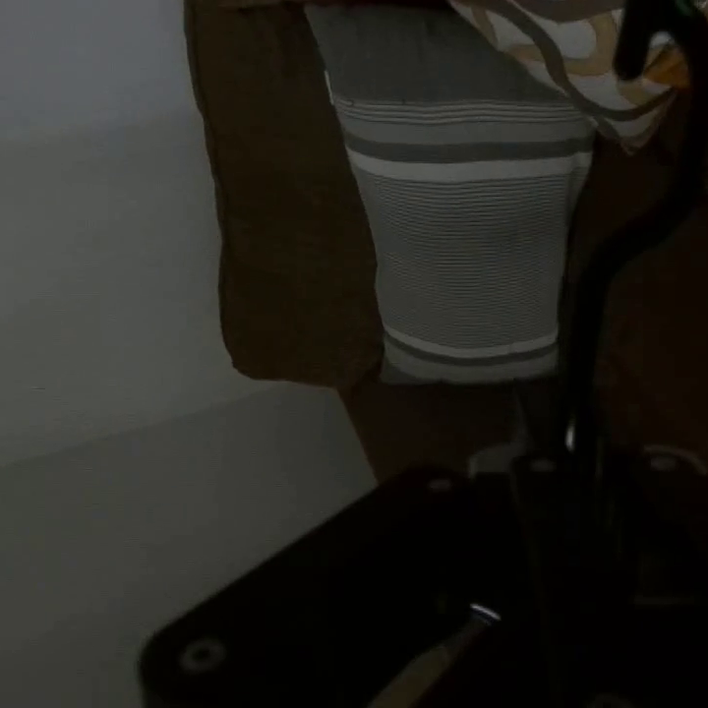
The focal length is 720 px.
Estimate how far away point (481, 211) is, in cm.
87.4
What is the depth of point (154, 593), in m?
1.446
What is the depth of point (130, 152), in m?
1.166
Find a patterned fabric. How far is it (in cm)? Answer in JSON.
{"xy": [468, 141], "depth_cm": 80.2}
